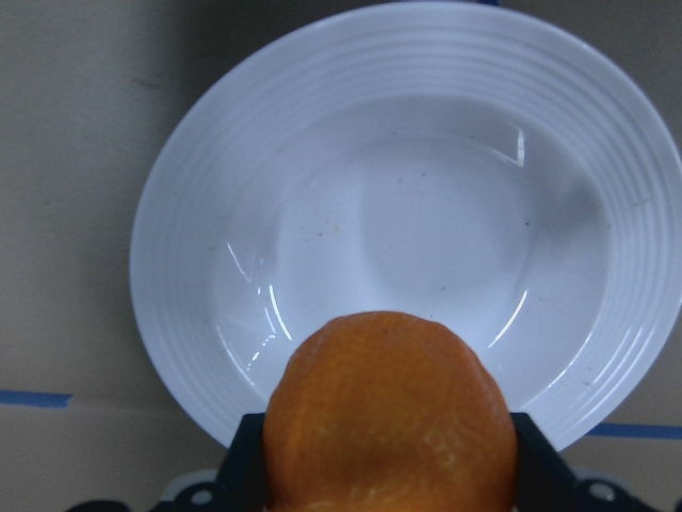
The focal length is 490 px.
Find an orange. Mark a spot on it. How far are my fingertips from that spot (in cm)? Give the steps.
Where the fingertips would meet: at (382, 435), depth ≈ 16.0 cm
Orange: at (387, 416), depth ≈ 12.6 cm
Ahead = object depth − fingertip depth = 12.6 − 16.0 = -3.4 cm
Right of the fingertips ≈ -0.1 cm
Down from the fingertips ≈ -1.7 cm
Straight-line distance = √(ahead² + right² + down²) = √((-3.4)² + (-0.1)² + (-1.7)²) = 3.8 cm
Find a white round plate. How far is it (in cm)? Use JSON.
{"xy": [445, 162], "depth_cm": 20.5}
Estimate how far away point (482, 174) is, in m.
0.208
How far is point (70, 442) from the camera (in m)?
0.280
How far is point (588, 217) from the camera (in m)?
0.200
